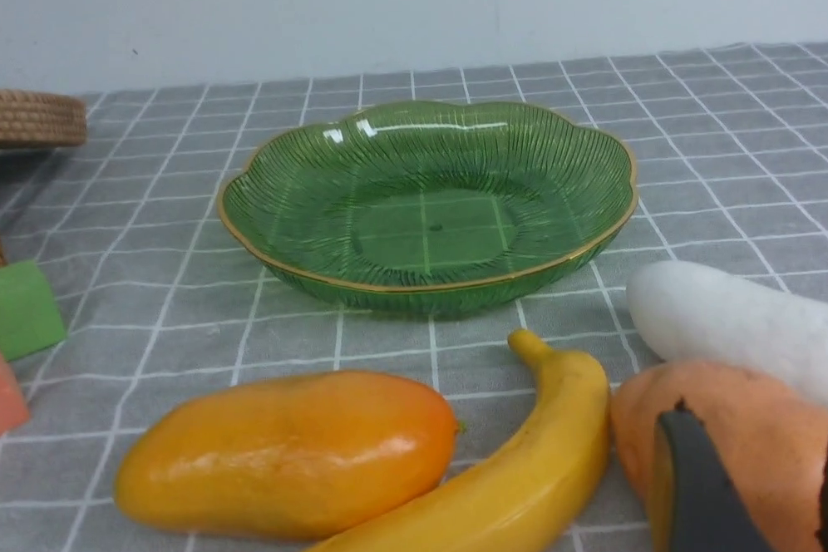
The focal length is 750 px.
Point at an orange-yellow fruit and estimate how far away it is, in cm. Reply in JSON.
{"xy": [283, 458], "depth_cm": 25.5}
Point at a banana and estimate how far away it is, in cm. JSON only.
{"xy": [482, 524], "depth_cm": 25.0}
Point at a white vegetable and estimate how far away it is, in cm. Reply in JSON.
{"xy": [715, 317], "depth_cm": 31.8}
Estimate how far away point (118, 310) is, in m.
0.421
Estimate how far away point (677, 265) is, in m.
0.349
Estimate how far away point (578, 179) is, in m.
0.505
